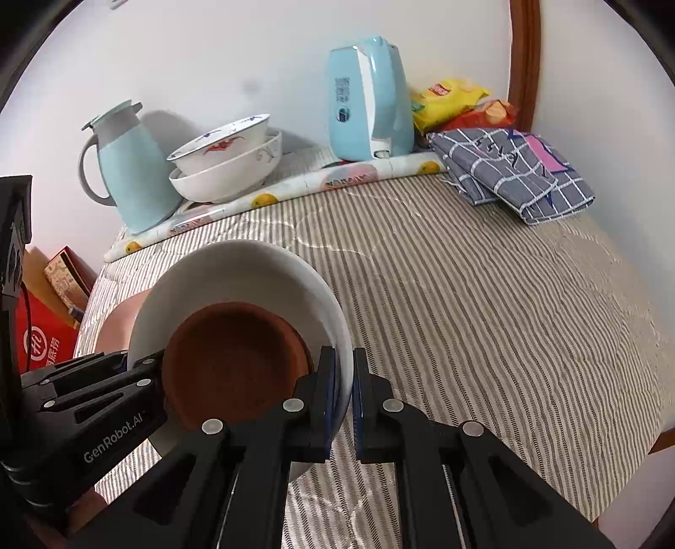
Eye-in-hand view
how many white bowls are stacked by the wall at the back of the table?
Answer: There are two white bowls stacked there.
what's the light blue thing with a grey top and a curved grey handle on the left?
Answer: It's a pitcher-style jug.
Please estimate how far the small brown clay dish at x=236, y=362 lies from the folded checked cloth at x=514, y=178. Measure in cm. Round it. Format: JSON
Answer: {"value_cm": 37}
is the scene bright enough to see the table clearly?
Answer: Yes, it's brightly lit.
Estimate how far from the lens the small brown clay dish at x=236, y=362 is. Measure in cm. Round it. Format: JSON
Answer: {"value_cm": 12}
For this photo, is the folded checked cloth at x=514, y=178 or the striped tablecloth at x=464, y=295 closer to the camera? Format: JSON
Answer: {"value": "striped tablecloth"}
